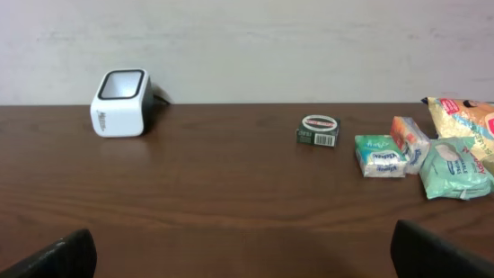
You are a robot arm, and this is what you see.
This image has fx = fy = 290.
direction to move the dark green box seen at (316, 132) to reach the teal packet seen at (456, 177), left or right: right
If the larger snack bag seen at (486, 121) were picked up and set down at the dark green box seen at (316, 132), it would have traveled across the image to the left.
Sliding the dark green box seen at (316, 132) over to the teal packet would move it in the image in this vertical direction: down.
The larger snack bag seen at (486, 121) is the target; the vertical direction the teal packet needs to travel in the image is up.
